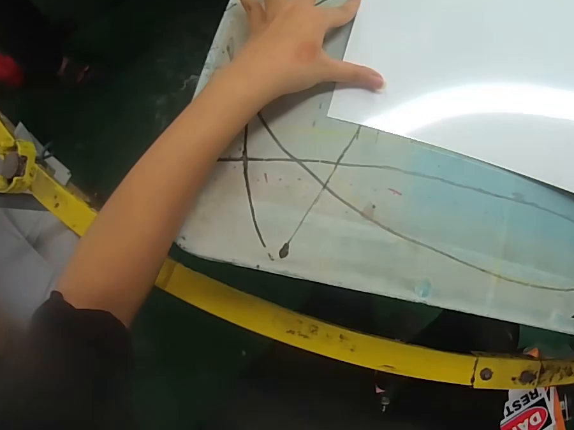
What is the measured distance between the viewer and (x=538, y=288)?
0.976 ft

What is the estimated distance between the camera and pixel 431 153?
31.5cm

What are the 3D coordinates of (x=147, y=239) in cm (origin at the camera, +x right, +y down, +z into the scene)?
(-9.9, 1.4, 26.5)

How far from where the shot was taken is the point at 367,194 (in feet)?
1.031

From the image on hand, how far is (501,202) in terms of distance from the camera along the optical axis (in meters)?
0.306

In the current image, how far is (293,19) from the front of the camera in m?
0.283

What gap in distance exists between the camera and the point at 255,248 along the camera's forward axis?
317 mm

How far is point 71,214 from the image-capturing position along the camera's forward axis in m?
0.495

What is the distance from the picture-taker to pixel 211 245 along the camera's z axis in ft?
1.052

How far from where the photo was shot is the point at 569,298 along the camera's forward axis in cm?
29.3
